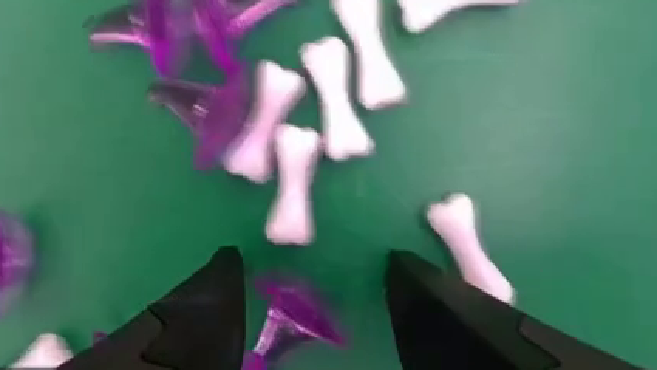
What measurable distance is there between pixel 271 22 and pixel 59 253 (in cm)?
7.1

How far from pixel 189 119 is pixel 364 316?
57mm

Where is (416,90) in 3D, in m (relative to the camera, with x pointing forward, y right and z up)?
(0.110, 0.018, 0.020)

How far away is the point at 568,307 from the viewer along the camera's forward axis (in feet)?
0.37

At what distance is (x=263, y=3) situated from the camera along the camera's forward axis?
105 mm

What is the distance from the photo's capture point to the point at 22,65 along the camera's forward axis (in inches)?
4.19

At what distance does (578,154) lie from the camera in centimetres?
11.2

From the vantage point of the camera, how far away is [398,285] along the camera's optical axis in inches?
3.93

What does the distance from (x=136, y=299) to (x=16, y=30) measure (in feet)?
0.22

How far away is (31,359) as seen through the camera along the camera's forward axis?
0.352 feet

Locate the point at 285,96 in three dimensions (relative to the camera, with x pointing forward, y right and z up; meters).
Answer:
(0.106, -0.009, 0.019)

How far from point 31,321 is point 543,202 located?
0.12m

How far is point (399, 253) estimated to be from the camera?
0.344 feet

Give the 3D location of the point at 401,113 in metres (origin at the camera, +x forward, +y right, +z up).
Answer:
(0.110, 0.015, 0.015)

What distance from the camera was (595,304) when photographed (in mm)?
114

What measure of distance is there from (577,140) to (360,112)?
46 millimetres

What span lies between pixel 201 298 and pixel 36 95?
0.07 metres

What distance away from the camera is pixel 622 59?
11.1 cm
